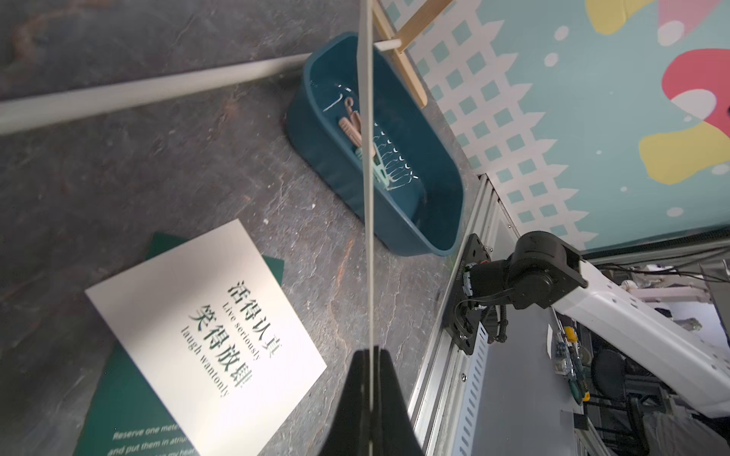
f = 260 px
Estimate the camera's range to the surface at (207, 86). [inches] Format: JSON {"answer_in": 8.5}
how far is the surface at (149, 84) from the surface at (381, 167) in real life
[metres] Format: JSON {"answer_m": 0.236}
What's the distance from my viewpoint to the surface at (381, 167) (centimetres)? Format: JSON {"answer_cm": 33.9}
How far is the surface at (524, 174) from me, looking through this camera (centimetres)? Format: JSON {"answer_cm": 59.0}
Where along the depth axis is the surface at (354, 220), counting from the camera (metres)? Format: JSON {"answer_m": 0.296}
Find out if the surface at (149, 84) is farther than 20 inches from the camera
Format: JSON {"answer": false}
